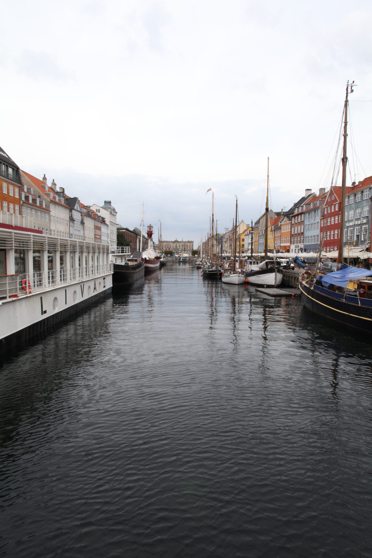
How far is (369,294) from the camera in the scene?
25094 mm

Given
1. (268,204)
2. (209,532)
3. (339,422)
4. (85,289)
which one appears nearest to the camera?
(209,532)

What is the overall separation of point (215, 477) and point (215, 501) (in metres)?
0.77

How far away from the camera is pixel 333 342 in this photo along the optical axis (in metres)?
22.2

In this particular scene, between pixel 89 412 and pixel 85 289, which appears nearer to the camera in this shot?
pixel 89 412

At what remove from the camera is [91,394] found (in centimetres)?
1327

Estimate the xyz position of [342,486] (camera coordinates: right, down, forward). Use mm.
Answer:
(3630, 4807, 8188)

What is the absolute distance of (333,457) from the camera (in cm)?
931

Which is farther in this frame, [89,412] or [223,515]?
[89,412]

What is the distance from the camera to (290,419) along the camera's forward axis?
446 inches

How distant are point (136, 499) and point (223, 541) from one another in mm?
2042

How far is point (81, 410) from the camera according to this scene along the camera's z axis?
11898 millimetres

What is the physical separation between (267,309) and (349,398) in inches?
894

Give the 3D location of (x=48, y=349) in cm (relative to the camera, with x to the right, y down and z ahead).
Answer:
(-756, 389, 1942)

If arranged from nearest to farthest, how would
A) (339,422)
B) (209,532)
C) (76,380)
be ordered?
(209,532) → (339,422) → (76,380)

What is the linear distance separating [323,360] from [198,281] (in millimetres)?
57083

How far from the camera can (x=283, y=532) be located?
6.84 metres

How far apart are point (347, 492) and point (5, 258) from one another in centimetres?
2020

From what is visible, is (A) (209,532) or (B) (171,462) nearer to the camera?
(A) (209,532)

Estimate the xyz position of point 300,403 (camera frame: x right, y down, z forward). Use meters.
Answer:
(4.09, 4.46, 12.66)

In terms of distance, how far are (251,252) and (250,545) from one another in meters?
69.7

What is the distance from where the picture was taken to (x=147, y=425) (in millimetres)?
10727

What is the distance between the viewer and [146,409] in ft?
38.9
